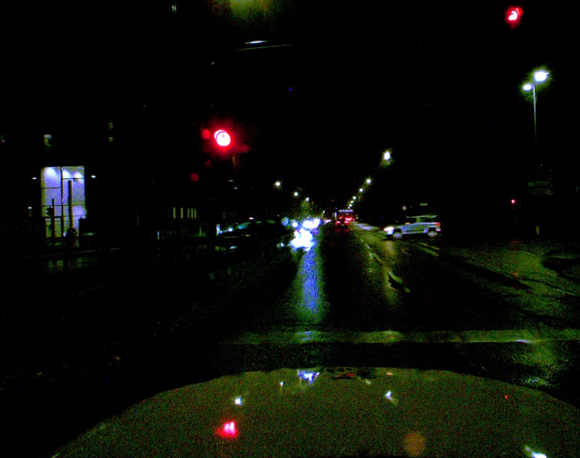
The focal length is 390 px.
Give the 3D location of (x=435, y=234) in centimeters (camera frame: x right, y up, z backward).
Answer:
(1034, -37, -2630)

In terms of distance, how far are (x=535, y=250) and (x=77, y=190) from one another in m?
30.3

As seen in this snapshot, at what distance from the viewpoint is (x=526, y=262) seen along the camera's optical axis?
11.9 m

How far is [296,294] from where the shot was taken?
828 centimetres

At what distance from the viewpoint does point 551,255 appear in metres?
13.6

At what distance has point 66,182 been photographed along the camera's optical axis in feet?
101

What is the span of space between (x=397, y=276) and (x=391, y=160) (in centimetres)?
4765

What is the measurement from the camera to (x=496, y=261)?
12572mm

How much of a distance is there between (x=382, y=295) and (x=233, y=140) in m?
4.66

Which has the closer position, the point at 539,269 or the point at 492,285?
the point at 492,285

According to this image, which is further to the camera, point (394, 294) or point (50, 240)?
point (50, 240)

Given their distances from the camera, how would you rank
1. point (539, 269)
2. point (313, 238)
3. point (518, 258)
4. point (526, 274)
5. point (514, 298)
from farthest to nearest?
point (313, 238)
point (518, 258)
point (539, 269)
point (526, 274)
point (514, 298)

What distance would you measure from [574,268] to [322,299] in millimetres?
8003

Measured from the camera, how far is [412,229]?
26168 millimetres

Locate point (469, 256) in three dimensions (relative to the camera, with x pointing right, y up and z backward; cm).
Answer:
(689, -103, -1411)

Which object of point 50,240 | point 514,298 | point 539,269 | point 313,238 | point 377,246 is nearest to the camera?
point 514,298

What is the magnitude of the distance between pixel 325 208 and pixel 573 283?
113ft

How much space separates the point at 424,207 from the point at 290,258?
3386 cm

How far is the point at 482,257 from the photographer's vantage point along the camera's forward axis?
13875 millimetres

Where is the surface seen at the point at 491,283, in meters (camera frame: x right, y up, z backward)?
(4.73, -1.25, -8.62)

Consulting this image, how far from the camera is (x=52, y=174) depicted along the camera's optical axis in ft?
99.2

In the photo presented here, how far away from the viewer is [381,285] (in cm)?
913

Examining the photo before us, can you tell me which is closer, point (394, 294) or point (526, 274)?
point (394, 294)
